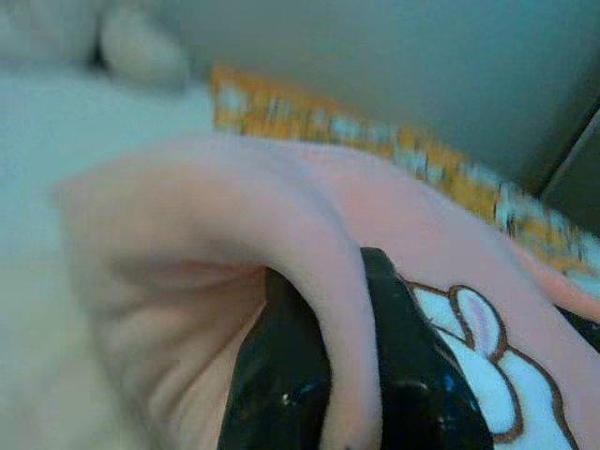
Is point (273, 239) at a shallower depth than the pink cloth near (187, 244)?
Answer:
yes
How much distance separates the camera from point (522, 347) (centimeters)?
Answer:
about 10.9 centimeters
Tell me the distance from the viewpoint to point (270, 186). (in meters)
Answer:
about 0.080 meters
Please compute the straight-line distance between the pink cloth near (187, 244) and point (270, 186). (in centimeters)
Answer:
about 2.7 centimeters
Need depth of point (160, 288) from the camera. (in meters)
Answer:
about 0.112 meters
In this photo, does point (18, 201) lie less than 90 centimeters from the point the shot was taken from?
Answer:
yes
